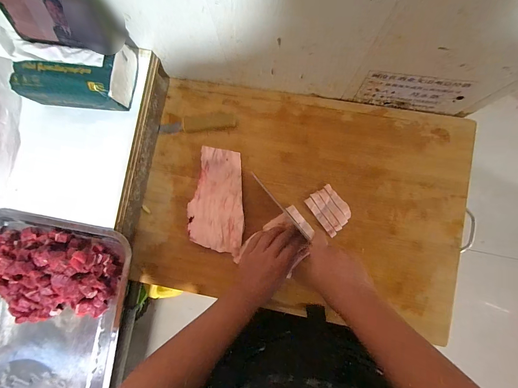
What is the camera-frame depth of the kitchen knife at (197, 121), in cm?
50.7
